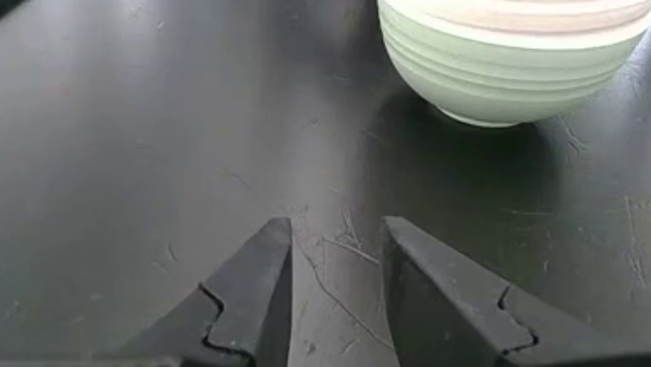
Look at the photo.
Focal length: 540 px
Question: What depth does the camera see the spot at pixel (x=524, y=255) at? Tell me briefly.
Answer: Estimated at 26 cm.

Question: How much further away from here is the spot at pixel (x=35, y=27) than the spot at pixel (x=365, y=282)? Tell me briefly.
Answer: Roughly 18 cm.

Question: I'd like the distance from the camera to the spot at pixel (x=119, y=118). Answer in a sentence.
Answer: The spot at pixel (x=119, y=118) sits about 33 cm away.

